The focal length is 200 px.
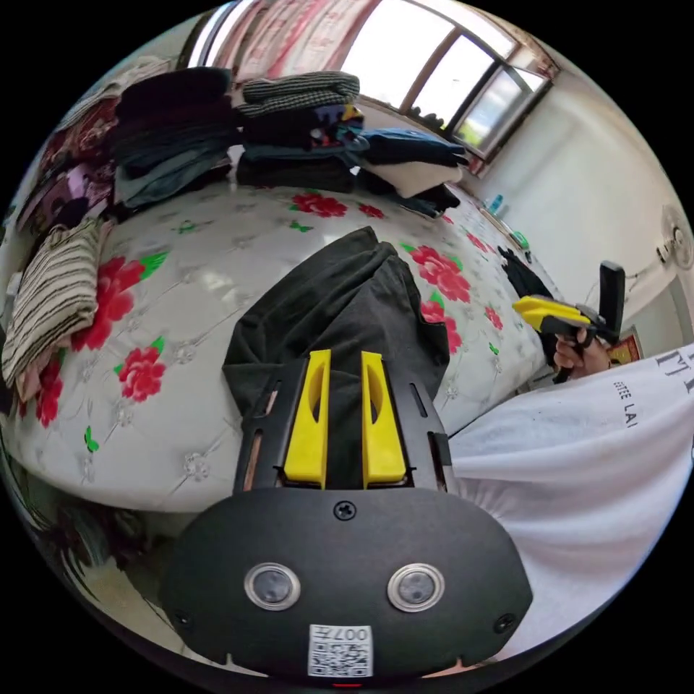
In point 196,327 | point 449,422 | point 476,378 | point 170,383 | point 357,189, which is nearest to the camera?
point 170,383

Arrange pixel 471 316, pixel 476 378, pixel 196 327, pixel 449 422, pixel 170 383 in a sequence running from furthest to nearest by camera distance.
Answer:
pixel 471 316
pixel 476 378
pixel 449 422
pixel 196 327
pixel 170 383

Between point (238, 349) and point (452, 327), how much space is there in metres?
0.437

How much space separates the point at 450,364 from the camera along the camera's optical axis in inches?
15.02

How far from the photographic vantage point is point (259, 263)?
0.344 meters

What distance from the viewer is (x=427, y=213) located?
704 mm

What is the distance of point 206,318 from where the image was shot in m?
0.267

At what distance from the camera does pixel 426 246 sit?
0.586 metres

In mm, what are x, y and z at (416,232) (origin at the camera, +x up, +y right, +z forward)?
(413, 227, 613)

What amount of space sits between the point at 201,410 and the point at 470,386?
0.473m

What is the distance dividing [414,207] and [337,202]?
0.356m

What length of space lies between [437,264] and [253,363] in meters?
0.566

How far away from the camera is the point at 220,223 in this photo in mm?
355

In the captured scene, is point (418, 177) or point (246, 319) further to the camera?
point (418, 177)

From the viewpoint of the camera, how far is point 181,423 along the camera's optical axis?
7.66 inches

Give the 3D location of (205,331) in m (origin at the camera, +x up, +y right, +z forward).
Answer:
(0.030, -0.217, 0.259)

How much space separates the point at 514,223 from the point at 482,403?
252.4 centimetres

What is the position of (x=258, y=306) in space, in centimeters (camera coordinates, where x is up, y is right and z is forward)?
(7.1, -14.7, 30.1)

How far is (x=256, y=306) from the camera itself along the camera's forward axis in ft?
0.985

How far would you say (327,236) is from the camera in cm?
44.1

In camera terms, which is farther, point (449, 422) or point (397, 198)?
point (397, 198)

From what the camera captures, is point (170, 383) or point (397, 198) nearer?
point (170, 383)

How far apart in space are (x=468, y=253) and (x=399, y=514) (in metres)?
0.946
